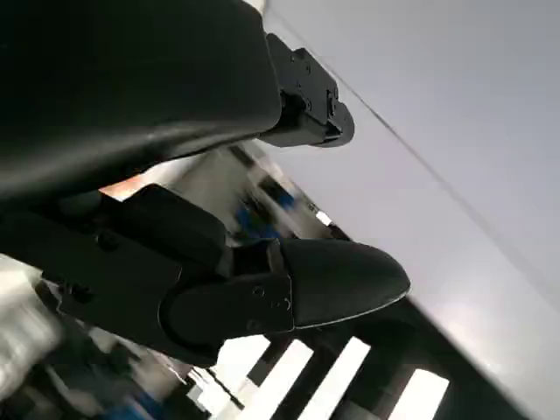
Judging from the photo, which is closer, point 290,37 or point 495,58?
point 495,58

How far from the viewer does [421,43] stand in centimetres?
41.1

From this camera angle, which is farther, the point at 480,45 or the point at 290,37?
the point at 290,37

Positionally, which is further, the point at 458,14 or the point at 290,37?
the point at 290,37

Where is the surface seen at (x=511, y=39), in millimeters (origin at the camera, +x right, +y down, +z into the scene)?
(231, -176, 347)

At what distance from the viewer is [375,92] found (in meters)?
0.50

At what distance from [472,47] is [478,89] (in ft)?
0.16

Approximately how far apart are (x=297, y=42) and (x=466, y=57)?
0.805ft

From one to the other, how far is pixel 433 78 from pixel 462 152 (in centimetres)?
11.6

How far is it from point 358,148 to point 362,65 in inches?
6.14

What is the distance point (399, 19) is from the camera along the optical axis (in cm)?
41.0

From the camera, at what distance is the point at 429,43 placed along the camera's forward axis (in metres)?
0.41

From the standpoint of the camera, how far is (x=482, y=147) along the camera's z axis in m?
0.45

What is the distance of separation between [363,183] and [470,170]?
0.21m

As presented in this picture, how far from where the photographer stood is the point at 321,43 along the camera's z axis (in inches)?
19.60

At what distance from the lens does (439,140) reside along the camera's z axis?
485 millimetres

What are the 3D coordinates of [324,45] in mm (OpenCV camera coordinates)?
(57, -243, 498)

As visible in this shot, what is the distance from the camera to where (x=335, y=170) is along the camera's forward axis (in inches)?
27.21

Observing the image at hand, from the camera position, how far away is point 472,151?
1.527 feet

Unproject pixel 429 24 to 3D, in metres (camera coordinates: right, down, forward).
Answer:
(0.166, -0.216, 0.393)

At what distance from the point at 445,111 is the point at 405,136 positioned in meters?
0.08
